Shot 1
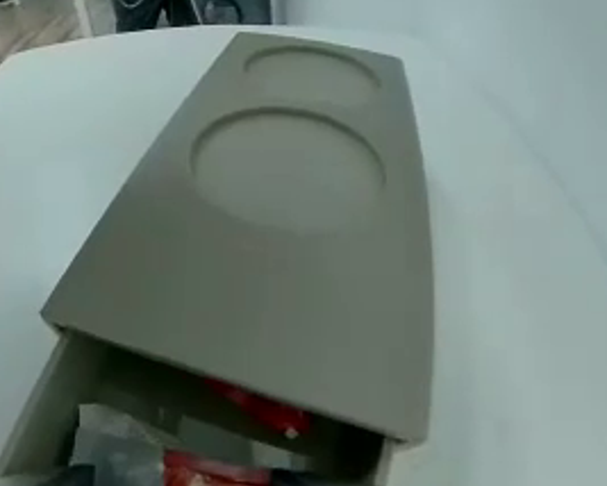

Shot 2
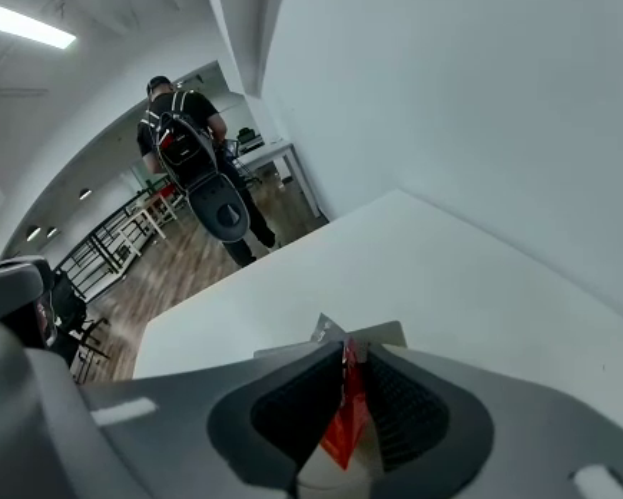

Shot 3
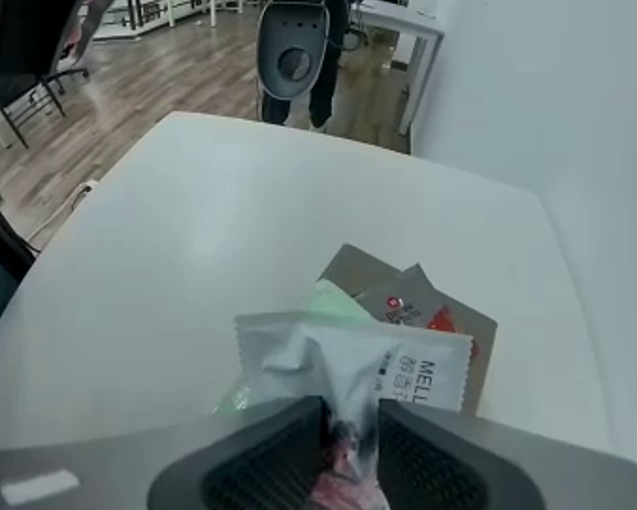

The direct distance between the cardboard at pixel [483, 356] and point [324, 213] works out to 21.1 cm.
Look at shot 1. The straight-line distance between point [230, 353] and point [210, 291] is 2.2 cm.
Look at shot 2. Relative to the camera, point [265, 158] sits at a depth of 180.5 cm.
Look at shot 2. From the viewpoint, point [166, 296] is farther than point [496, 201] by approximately 224.2 cm.
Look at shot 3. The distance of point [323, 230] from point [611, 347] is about 33.8 cm.
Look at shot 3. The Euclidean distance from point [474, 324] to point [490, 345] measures 1.7 cm.
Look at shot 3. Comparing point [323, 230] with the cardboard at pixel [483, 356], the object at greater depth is point [323, 230].
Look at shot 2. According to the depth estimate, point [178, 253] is 330.4 cm from the camera.
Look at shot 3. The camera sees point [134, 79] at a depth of 242.8 cm.
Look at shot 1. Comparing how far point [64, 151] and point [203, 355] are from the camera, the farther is point [64, 151].
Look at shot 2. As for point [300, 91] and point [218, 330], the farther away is point [300, 91].
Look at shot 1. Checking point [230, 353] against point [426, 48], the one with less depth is point [230, 353].
